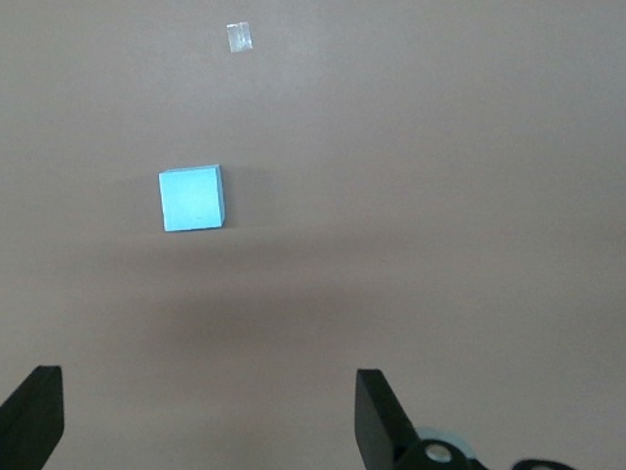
The blue block is the target. How far do I shift sideways and vertically to align? A rough figure will do. Don't use digits. Left forty-four millimetres; up thirty millimetres.
How far should I advance the hand so its fingertips are level with the blue block? A rough figure will do. Don't use digits. Three hundred sixty-five millimetres.
